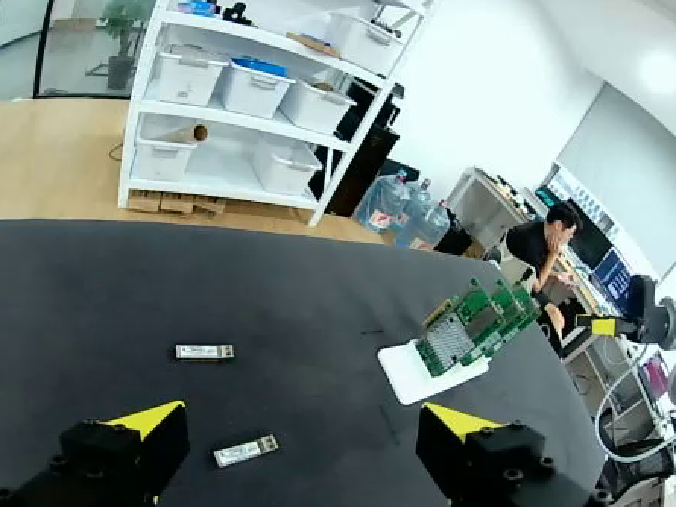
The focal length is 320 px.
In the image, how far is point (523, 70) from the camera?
218.2 centimetres

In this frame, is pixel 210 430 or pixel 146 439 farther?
pixel 210 430

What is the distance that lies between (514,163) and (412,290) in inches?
123.37

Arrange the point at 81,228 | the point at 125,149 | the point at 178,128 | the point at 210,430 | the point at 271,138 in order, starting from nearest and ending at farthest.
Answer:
1. the point at 210,430
2. the point at 81,228
3. the point at 125,149
4. the point at 178,128
5. the point at 271,138

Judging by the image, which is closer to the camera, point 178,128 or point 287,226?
point 178,128

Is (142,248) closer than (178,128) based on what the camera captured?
Yes

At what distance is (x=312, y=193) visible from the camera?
1945 millimetres

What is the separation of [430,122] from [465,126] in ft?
1.27

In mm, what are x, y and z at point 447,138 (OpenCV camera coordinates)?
(949, -996, 2522)

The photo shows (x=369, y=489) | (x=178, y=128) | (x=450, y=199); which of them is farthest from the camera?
(x=450, y=199)

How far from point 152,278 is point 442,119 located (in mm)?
2592

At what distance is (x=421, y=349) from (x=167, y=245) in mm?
342

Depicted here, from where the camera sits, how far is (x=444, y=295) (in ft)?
1.96

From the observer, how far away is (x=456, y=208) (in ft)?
10.30

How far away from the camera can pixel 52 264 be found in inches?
9.57

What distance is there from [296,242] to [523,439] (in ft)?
1.46

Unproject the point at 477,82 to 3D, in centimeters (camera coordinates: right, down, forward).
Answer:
(117.7, -142.9, 219.4)

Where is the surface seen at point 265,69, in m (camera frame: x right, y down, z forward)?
(-0.309, -0.872, 1.288)

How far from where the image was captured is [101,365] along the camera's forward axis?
0.21 m

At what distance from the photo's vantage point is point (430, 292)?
0.58m

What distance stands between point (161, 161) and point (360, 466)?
1.50 m

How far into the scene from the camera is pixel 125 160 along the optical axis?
3.986 ft

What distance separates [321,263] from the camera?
479 millimetres
